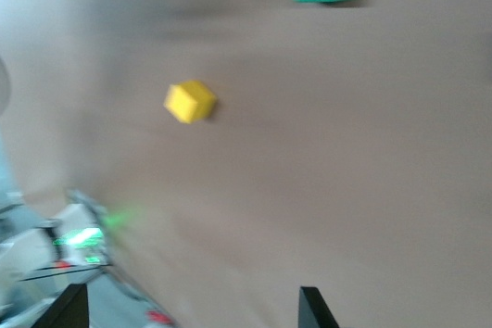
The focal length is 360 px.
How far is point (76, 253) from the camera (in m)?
1.103
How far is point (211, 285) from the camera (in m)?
0.825
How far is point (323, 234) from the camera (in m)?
0.565
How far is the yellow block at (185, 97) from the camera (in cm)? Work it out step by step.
True size ≈ 8.3 cm
Opposite edges: (172, 85), (207, 117)
Apparent size = √((207 − 172)² + (117 − 85)²) = 47 px
Distance from the camera = focal length × true size ÷ apparent size = 360 × 8.3 ÷ 47 = 63.6 cm
